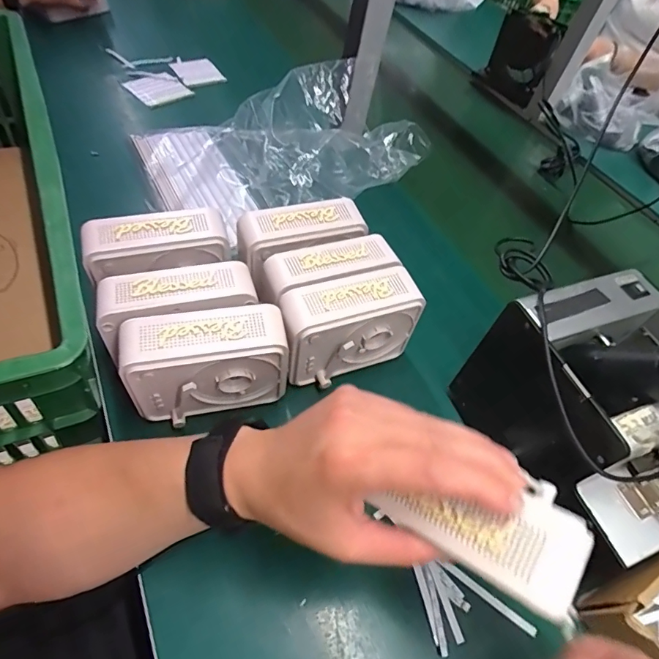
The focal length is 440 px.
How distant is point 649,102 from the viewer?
0.934 metres

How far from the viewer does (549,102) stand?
2.782 ft

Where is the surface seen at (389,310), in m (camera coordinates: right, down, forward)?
(0.052, -0.017, 0.379)

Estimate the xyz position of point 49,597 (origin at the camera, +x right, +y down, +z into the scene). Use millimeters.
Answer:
(-195, 187, 308)

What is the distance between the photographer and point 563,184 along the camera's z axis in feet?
2.493

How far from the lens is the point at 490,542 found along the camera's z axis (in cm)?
21.8

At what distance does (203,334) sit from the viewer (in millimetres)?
335

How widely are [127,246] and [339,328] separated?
196 millimetres

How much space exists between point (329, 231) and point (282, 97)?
239 millimetres

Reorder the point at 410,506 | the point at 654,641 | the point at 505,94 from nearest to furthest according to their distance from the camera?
1. the point at 410,506
2. the point at 654,641
3. the point at 505,94

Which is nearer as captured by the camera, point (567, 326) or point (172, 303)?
point (567, 326)

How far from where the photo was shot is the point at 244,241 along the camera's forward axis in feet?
1.366

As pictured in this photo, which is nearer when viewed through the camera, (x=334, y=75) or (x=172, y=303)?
(x=172, y=303)

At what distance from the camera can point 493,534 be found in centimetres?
21.8

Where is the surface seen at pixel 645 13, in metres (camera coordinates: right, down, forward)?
(0.798, -0.798, 1.117)

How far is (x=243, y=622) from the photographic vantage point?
31.4 cm

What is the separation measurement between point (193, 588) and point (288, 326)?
0.205m

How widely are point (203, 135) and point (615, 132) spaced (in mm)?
754

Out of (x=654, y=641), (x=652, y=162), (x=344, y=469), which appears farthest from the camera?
(x=652, y=162)

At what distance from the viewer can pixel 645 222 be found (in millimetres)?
655

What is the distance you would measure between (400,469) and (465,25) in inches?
55.56

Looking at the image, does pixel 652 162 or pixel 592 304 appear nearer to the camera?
pixel 592 304

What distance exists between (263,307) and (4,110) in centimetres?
70.8
